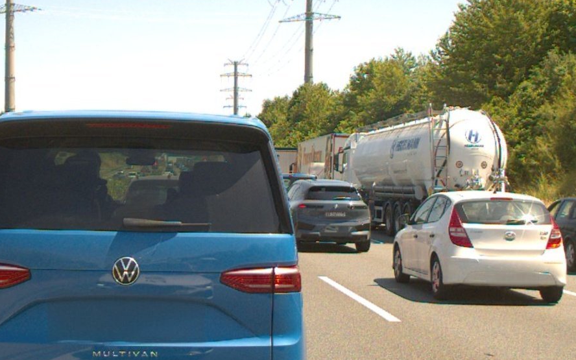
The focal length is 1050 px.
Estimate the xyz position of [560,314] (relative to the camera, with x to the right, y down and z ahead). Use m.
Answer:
(3.34, 1.58, 13.29)

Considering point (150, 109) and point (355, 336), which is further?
point (355, 336)

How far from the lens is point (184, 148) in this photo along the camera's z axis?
5.09 meters

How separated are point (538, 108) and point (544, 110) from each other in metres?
2.33

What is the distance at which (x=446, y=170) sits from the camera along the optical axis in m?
30.5

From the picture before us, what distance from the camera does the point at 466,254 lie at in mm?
14344

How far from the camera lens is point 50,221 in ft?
16.1

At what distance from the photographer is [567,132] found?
57133 millimetres

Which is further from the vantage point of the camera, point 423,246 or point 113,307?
point 423,246

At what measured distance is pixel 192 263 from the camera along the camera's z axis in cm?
495

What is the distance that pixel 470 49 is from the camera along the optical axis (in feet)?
242

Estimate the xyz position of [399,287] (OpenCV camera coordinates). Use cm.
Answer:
(172, 158, 1643)

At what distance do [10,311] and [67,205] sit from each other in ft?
1.83

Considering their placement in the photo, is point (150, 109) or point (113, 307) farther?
point (150, 109)

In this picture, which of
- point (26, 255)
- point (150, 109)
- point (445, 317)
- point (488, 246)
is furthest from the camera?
point (488, 246)

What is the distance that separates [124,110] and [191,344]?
1.19 meters

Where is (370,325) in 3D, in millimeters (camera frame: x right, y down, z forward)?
(911, 1548, 11774)

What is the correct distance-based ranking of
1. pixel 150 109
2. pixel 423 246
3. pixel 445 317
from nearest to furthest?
pixel 150 109 < pixel 445 317 < pixel 423 246

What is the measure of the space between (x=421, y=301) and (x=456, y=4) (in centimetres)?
6386

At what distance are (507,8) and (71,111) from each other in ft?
215

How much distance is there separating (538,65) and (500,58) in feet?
14.6

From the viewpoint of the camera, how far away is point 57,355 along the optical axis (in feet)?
15.9

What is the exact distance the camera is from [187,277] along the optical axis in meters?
4.96
